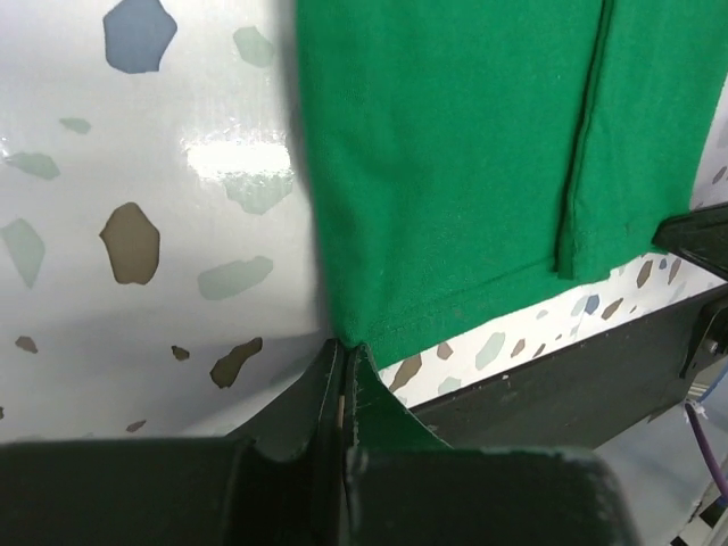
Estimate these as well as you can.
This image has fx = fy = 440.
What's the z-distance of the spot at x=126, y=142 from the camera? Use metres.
Roughly 0.095 metres.
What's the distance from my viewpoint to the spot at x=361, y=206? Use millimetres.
Roughly 126 millimetres.
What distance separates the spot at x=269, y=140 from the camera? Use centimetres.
Roughly 11.1 centimetres.
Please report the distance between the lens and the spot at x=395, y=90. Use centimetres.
Roughly 11.8 centimetres.
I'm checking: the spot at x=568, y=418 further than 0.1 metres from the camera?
Yes.
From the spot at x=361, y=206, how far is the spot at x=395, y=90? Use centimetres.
Roughly 3.2 centimetres.
